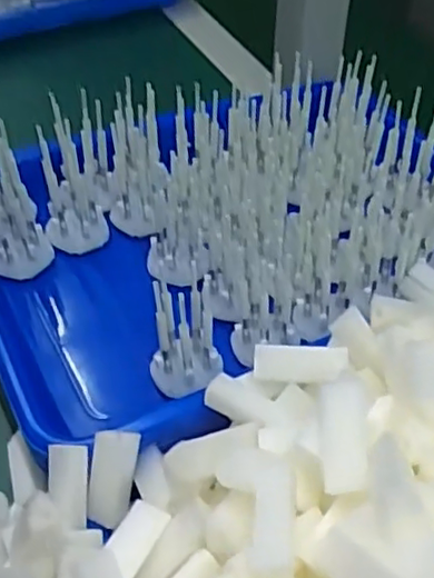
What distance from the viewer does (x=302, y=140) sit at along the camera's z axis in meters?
0.52

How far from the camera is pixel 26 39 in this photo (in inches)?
29.61

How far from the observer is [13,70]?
72.9 cm

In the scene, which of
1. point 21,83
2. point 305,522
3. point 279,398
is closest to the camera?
point 305,522

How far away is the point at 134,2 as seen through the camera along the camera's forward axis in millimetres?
783

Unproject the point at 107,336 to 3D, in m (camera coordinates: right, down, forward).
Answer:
(-0.067, 0.031, 0.439)

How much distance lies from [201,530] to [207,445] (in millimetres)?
37

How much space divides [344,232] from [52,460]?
0.806 feet

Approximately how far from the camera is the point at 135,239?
1.564 feet

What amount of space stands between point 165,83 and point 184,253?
0.34 meters

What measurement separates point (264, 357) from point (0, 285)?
19.5 cm

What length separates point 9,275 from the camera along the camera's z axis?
449 millimetres

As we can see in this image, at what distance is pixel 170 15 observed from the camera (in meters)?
0.79

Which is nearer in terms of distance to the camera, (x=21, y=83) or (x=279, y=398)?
(x=279, y=398)

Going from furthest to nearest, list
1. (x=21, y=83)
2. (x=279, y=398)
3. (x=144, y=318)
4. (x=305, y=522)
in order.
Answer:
(x=21, y=83) → (x=144, y=318) → (x=279, y=398) → (x=305, y=522)

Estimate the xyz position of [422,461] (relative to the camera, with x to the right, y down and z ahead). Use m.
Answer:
(0.083, 0.070, 0.272)

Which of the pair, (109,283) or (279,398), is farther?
(109,283)

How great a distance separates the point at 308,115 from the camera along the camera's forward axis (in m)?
0.51

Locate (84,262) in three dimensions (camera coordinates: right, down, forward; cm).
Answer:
(-8.5, -1.4, 46.7)

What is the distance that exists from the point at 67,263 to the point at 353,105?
22.6cm

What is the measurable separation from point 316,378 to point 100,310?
6.63 inches

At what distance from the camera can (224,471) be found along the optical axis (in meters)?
0.29
